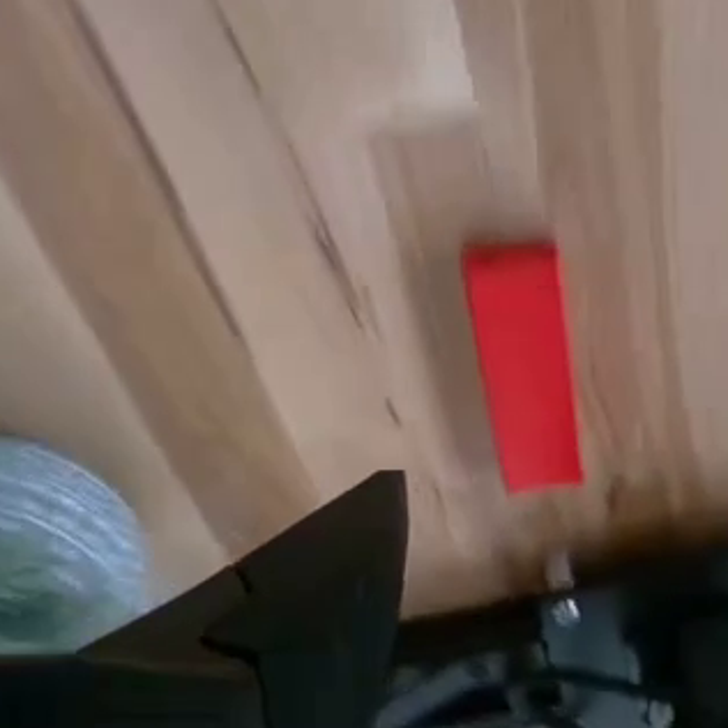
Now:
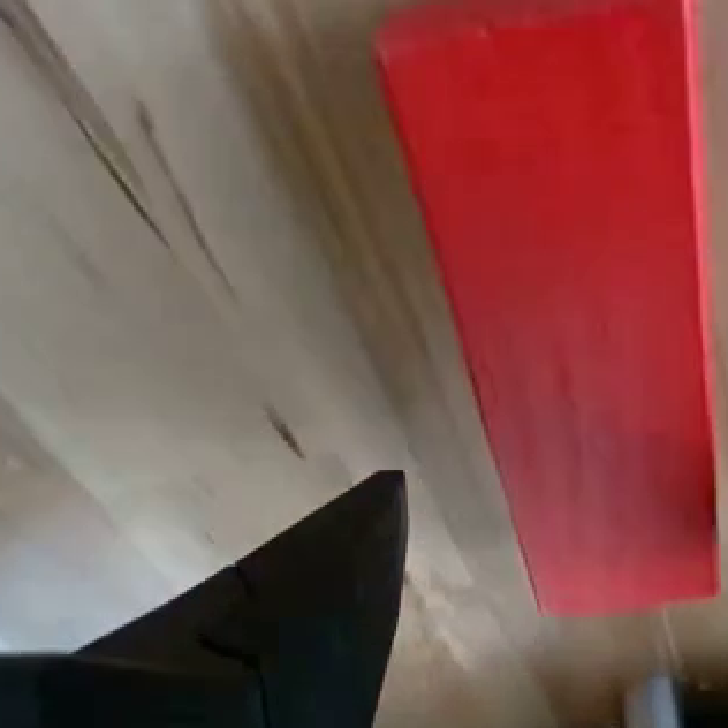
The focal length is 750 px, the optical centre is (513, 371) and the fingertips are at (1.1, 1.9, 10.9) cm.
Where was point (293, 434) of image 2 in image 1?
[399, 415]
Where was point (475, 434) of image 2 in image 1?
[479, 413]
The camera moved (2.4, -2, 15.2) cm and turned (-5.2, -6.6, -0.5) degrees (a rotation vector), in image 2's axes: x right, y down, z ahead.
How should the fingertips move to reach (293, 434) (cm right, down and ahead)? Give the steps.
Same point in image 1: (399, 415)
Lens distortion: small
With the camera's turn undone = (399, 415) rotated by (5.2, 6.6, 0.5) degrees = (486, 346)
Parallax in x = 486 - 293 = 193 px
Pixels from centre = 486 - 513 = -27 px
Depth = (focal length * move right - pixels from centre * move ahead) / parallax = (750 * 2.4 - (-27) * 15.2) / 193 = (1800 - (-410.4)) / 193 = 2210.4 / 193 = 11.5 cm
Right of the camera = (x - centre x) * depth / focal length = (293 - 513) * 11.5 / 750 = -3.4 cm
Down from the camera = (y - centre y) * depth / focal length = (434 - 371) * 11.5 / 750 = 1.0 cm
From the fingertips = (right, down, depth) - fingertips = (-3.4, 1.0, 11.5) - (1.1, 1.9, 10.9) = (-4.5, -0.9, 0.6) cm
Between the fingers? maybe
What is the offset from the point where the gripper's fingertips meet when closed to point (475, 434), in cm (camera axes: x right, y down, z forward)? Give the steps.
Same point in image 1: (479, 413)
Lens distortion: small
With the camera's turn undone = (479, 413) rotated by (5.2, 6.6, 0.5) degrees = (565, 345)
Parallax in x = 565 - 475 = 90 px
Pixels from centre = 565 - 513 = 52 px
Depth = (focal length * move right - pixels from centre * move ahead) / parallax = (750 * 2.4 - 52 * 15.2) / 90 = (1800 - 790.4) / 90 = 1009.6 / 90 = 11.2 cm
Right of the camera = (x - centre x) * depth / focal length = (475 - 513) * 11.2 / 750 = -0.6 cm
Down from the camera = (y - centre y) * depth / focal length = (434 - 371) * 11.2 / 750 = 0.9 cm
From the fingertips = (right, down, depth) - fingertips = (-0.6, 0.9, 11.2) - (1.1, 1.9, 10.9) = (-1.7, -1.0, 0.3) cm
Between the fingers? maybe
